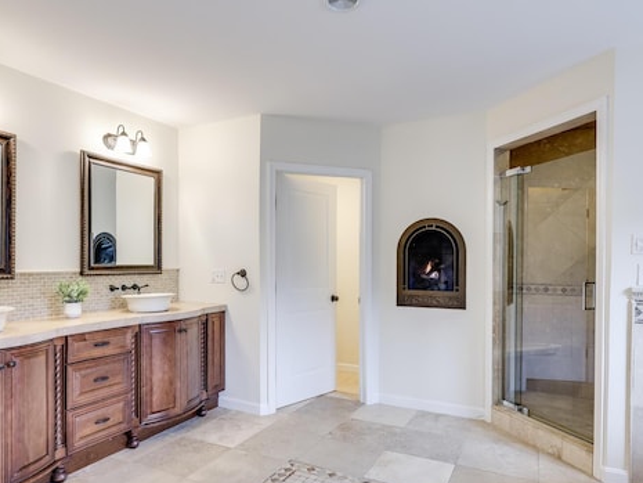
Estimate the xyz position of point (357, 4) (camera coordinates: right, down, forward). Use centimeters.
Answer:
(16, -110, 220)

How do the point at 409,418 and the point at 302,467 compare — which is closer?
the point at 302,467

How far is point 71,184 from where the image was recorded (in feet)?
10.6

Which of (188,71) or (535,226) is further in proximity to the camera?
(535,226)

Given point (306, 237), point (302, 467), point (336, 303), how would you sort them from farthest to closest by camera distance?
point (336, 303) > point (306, 237) > point (302, 467)

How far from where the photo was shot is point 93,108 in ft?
11.1

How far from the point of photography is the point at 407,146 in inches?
158

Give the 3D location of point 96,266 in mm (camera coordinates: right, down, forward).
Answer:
(-1671, 187, 3348)

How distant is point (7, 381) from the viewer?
221 cm

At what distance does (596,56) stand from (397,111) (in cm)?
137

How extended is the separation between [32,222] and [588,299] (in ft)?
13.0

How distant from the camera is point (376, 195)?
160 inches

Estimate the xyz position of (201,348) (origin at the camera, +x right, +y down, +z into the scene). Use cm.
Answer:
(-96, 85, 359)

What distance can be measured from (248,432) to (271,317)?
0.91 meters

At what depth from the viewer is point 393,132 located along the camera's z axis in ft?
13.3

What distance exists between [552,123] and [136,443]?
3472 millimetres

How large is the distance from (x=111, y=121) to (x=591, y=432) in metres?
3.97

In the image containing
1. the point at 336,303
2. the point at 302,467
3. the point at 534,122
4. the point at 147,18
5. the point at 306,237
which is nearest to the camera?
the point at 147,18

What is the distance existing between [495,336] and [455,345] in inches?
13.1

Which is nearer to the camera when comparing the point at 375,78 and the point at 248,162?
the point at 375,78

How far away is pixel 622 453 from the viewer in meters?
2.58

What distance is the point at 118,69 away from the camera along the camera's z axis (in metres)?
2.91

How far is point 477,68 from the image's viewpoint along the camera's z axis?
2.92 m
